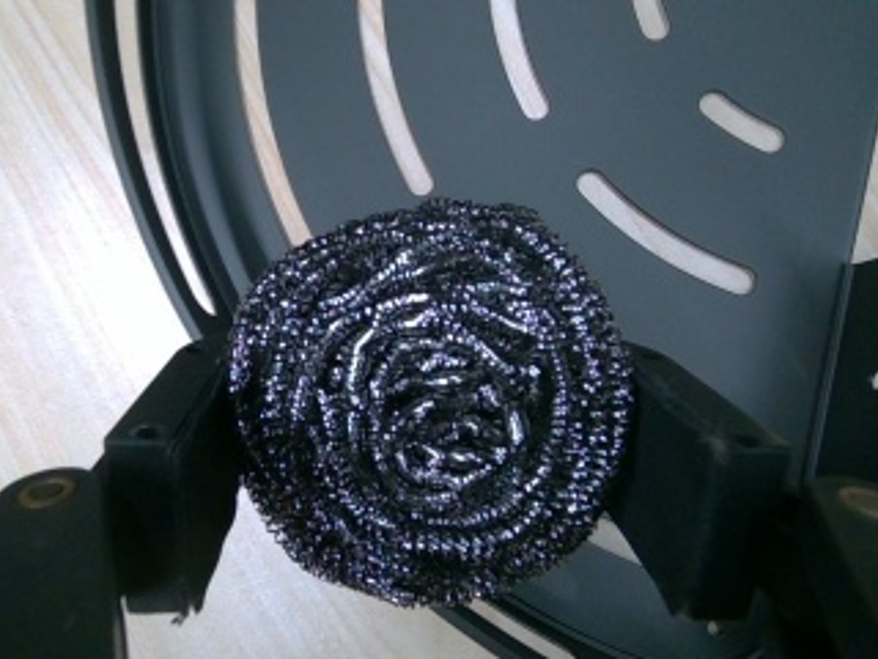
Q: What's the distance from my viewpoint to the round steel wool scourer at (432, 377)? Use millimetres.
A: 65mm
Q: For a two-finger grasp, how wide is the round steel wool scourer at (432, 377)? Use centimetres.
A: 4.6cm
